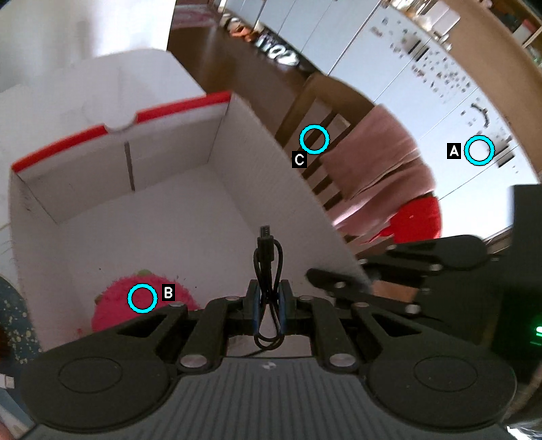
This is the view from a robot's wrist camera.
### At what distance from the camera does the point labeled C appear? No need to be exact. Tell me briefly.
0.60 m from the camera.

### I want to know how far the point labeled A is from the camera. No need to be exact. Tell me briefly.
Somewhere near 1.04 m.

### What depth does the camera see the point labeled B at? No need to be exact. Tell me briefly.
0.15 m or so.

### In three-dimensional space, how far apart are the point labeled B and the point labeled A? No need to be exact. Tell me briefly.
Somewhere around 1.67 m.

